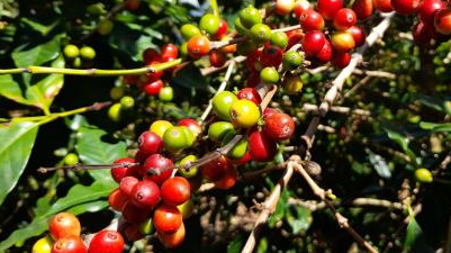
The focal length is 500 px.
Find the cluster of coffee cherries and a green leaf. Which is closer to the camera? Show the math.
Cluster of coffee cherries: pixel (155, 183), depth ≈ 19.4 cm
Green leaf: pixel (64, 204), depth ≈ 25.8 cm
Comparison: 19.4 < 25.8
Closer to the camera: cluster of coffee cherries
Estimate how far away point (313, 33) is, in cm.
22.4
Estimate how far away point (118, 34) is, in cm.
32.7
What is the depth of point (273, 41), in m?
0.228
